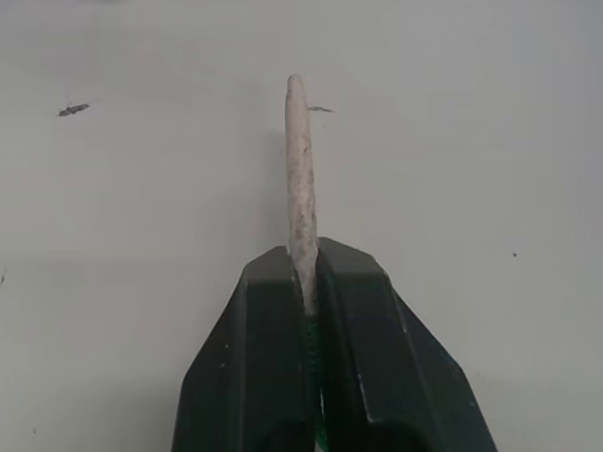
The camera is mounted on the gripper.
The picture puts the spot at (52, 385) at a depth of 9.0 cm.
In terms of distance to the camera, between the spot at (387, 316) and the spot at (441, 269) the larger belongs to the spot at (441, 269).
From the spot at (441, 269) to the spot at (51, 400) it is 7.7 cm.
